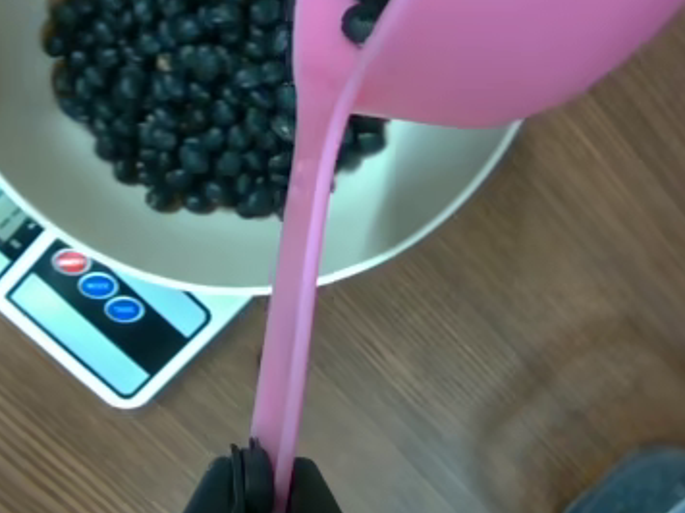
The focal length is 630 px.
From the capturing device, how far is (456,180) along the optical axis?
185 millimetres

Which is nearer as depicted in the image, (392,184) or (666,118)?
(392,184)

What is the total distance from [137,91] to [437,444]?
21.0 centimetres

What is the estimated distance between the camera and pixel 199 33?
0.197 meters

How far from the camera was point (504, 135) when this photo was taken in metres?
0.178

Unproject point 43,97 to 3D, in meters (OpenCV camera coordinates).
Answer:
(-0.098, -0.052, 0.194)

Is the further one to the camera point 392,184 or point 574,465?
point 574,465

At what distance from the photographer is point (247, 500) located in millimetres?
79

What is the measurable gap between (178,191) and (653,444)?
0.263 meters

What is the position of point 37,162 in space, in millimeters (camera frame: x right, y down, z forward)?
(-90, -28, 175)

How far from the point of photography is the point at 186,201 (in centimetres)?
21.5

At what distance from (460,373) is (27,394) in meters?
0.198

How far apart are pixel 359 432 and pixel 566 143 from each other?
6.33 inches

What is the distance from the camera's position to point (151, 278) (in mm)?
166

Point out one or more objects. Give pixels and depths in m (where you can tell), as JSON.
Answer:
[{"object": "black beans", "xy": [176, 70], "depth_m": 0.201}, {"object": "pink scoop", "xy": [525, 10]}]

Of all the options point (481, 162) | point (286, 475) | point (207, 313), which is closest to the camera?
point (286, 475)

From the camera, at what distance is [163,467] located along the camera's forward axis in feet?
0.924

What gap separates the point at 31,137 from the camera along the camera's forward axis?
180 mm
